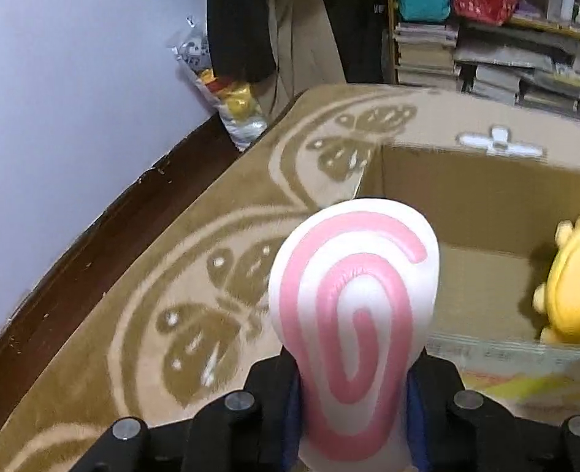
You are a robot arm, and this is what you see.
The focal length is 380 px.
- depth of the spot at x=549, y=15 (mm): 780
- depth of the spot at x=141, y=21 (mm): 938
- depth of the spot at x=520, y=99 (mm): 975
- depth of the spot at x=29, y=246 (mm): 909
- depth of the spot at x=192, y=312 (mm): 351
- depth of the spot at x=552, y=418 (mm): 207
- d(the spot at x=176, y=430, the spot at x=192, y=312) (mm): 285
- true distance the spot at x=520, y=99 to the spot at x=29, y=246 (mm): 1551
